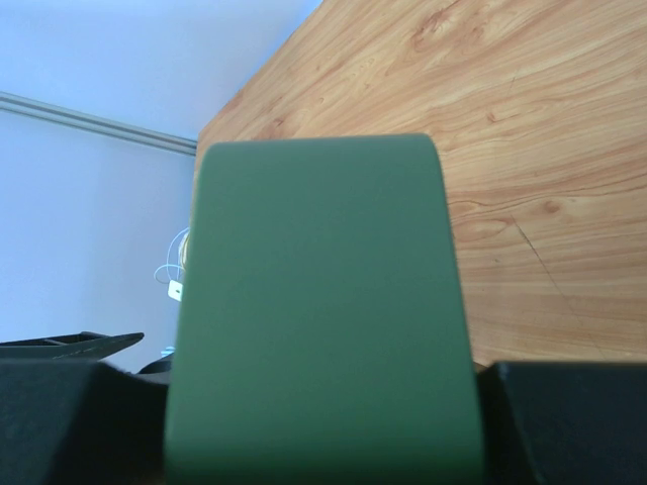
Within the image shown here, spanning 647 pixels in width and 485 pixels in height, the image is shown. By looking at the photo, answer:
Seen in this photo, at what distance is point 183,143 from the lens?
3.297 ft

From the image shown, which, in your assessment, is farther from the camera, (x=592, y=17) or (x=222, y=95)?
(x=222, y=95)

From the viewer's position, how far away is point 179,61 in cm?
68.4

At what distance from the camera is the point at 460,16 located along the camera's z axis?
31.9 cm

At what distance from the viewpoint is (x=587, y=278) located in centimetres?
21.8

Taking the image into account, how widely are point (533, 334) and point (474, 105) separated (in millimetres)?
172

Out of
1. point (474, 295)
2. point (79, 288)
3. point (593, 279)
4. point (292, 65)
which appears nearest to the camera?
point (593, 279)

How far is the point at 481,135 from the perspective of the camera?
289 mm

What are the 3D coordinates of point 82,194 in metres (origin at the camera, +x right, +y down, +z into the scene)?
(-0.539, -0.105, 0.884)

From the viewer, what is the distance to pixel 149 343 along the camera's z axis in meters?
0.919

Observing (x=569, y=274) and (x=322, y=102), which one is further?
(x=322, y=102)

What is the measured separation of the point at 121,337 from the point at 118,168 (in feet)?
2.722

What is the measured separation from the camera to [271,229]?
1.83 inches

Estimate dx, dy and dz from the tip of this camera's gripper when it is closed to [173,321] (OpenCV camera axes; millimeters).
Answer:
(-354, 178, 804)

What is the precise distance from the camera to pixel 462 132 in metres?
0.304

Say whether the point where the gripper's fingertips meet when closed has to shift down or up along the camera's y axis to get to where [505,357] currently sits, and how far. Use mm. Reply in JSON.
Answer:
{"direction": "down", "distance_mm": 55}

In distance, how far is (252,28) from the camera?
596 millimetres

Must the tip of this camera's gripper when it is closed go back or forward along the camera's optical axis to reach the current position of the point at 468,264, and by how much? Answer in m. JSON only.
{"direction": "forward", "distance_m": 0.135}

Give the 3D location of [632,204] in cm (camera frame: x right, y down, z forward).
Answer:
(16.6, -1.9, 20.5)

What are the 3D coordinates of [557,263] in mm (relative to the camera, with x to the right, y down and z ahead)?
(143, 13, 233)

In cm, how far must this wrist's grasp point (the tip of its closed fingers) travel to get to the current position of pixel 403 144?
10.4

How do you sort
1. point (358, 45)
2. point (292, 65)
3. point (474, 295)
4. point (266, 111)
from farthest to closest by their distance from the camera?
point (266, 111)
point (292, 65)
point (358, 45)
point (474, 295)

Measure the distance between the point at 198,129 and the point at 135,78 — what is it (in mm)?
225

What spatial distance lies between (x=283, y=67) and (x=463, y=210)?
0.427m

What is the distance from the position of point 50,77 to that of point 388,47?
0.696 m

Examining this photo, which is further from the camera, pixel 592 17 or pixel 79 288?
pixel 79 288
